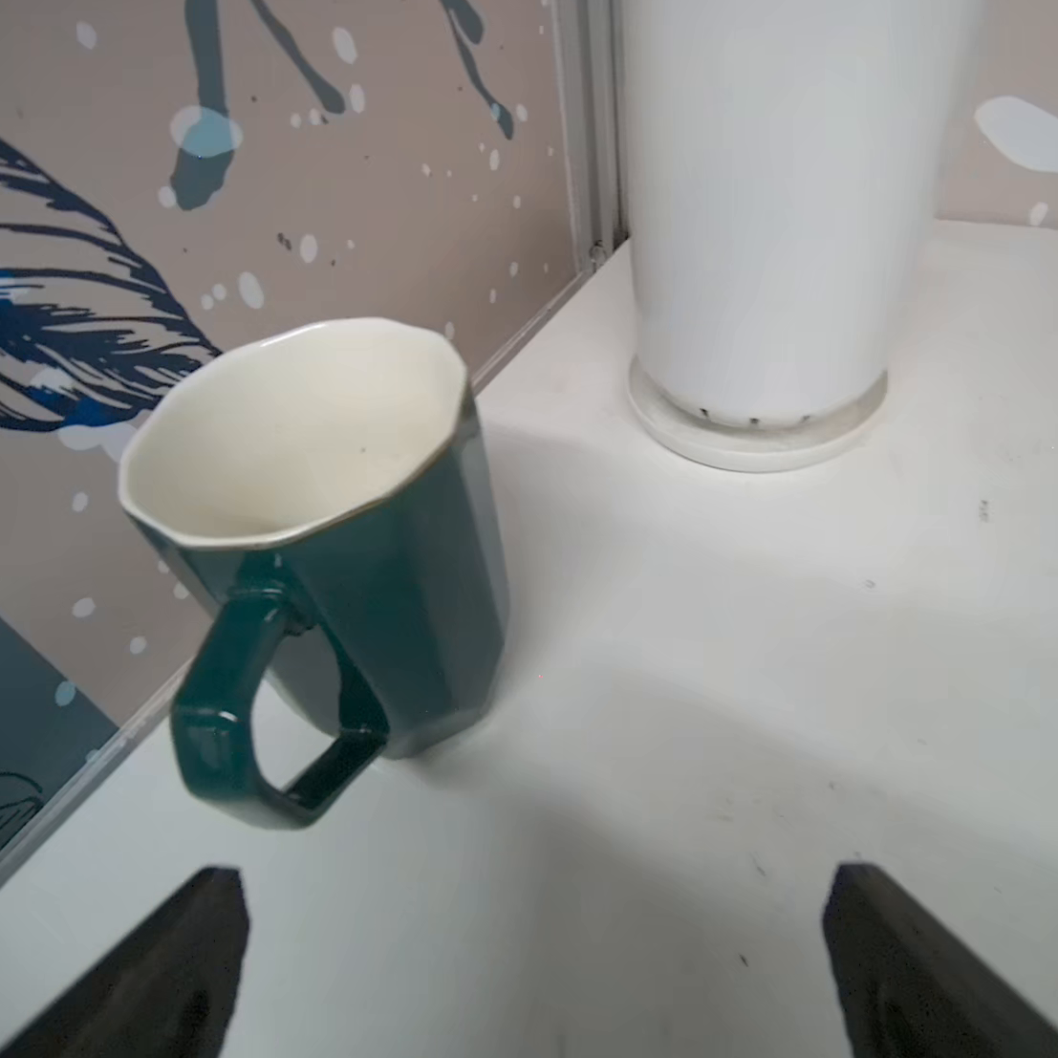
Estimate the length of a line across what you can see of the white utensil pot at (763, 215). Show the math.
True size ≈ 11.0 cm
Edges: (627, 218), (932, 218)
Size in the image = 932 - 627 = 305 px
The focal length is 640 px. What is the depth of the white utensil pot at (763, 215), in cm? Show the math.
Depth = focal length × true size / size in the image = 640 × 11.0 / 305 = 23.1 cm
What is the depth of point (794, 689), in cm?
21.1
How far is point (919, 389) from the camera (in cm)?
30.5
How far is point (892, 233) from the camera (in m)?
0.227
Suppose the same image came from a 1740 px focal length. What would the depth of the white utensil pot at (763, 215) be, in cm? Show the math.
Depth = focal length × true size / size in the image = 1740 × 11.0 / 305 = 62.8 cm
